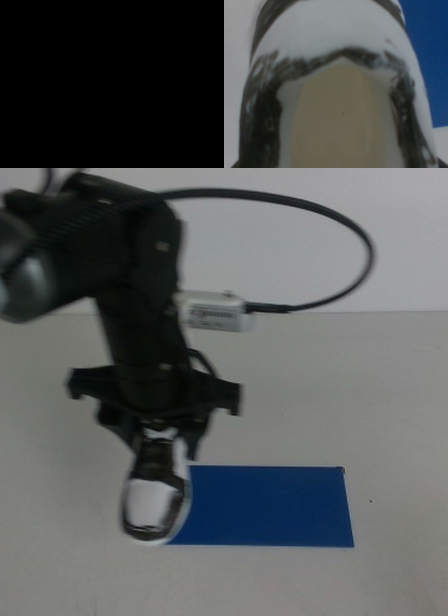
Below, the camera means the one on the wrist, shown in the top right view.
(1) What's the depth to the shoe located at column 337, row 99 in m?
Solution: 0.112 metres.
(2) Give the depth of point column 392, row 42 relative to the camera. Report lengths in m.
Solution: 0.206 metres.
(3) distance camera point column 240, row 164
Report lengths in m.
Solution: 0.098 metres.
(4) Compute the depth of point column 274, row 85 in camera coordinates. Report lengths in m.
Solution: 0.086 metres.
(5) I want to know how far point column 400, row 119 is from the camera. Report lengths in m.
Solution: 0.192 metres.
